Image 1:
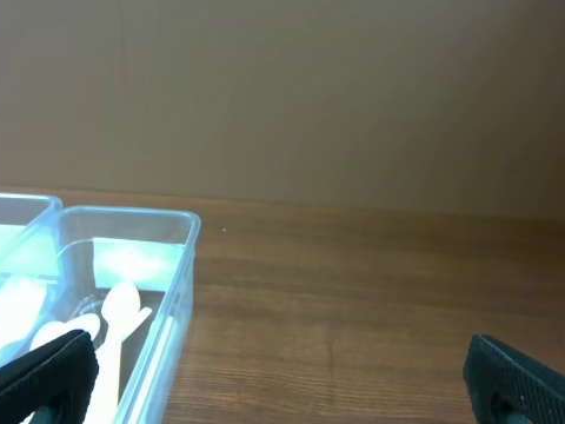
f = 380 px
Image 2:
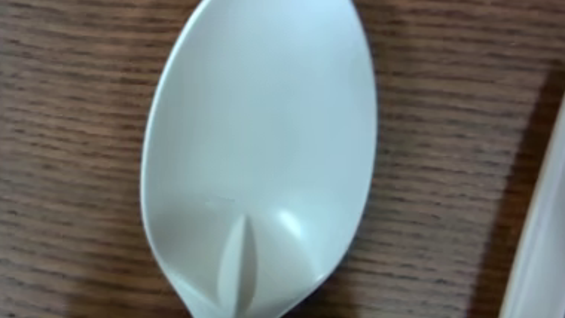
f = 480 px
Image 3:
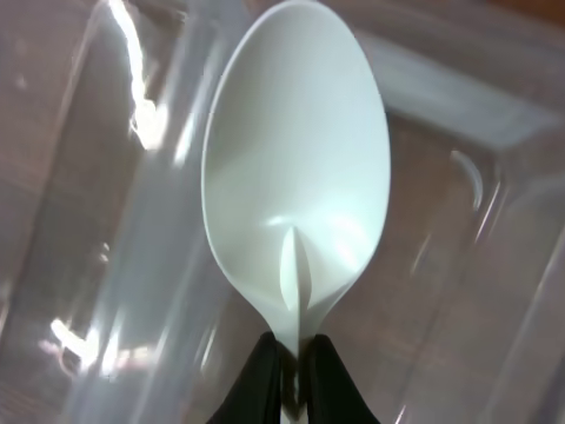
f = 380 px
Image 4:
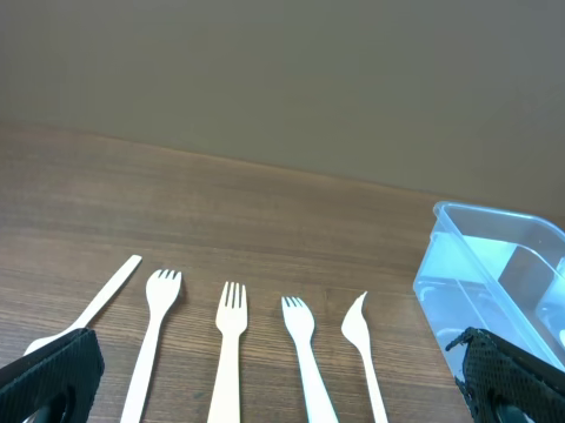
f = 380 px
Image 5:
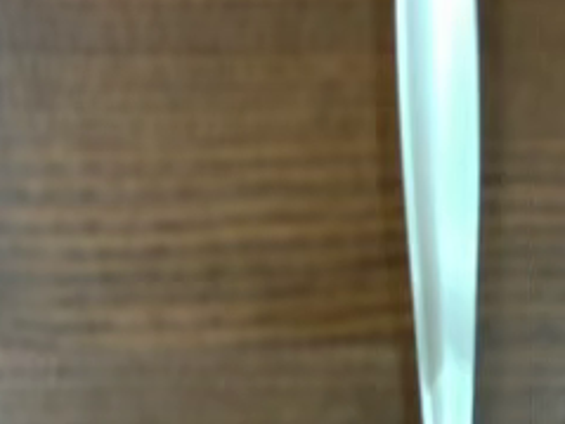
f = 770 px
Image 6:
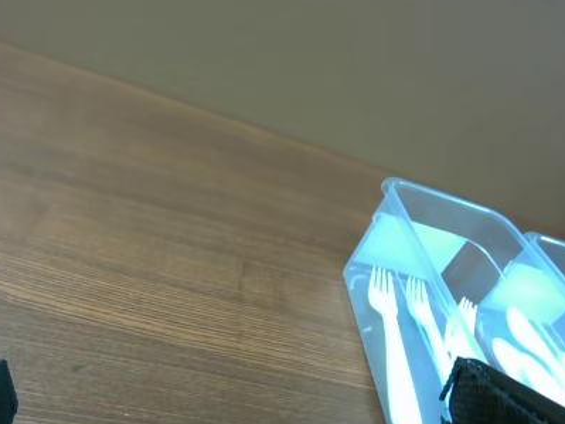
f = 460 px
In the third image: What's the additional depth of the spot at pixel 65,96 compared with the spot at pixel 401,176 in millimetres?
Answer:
roughly 32 millimetres
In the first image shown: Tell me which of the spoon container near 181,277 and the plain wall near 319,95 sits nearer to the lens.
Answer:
the spoon container
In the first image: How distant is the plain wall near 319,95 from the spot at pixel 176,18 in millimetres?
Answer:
roughly 220 millimetres
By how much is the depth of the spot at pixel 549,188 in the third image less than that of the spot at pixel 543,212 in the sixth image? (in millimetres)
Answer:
567 millimetres
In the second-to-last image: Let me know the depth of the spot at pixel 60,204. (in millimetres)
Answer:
roughly 119 millimetres
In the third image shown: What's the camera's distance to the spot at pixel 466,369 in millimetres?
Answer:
roughly 198 millimetres
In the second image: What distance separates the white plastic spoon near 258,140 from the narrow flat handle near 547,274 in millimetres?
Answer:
roughly 59 millimetres
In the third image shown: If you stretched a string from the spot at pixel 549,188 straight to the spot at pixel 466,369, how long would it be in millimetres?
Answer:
roughly 102 millimetres
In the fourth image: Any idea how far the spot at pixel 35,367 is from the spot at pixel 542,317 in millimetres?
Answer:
roughly 449 millimetres
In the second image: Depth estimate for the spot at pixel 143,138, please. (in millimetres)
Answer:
roughly 87 millimetres
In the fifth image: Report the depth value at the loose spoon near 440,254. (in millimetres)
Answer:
roughly 116 millimetres
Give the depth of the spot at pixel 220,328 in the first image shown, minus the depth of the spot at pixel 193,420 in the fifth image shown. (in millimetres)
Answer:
237 millimetres
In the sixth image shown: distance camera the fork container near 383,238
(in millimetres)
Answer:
roughly 395 millimetres
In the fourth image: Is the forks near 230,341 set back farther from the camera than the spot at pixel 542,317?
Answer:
nope
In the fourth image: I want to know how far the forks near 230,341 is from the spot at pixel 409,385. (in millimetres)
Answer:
roughly 148 millimetres
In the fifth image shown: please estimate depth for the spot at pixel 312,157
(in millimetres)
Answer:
roughly 115 millimetres
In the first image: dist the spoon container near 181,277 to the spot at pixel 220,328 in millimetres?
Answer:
roughly 110 millimetres
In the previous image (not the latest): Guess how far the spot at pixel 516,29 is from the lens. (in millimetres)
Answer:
roughly 110 millimetres
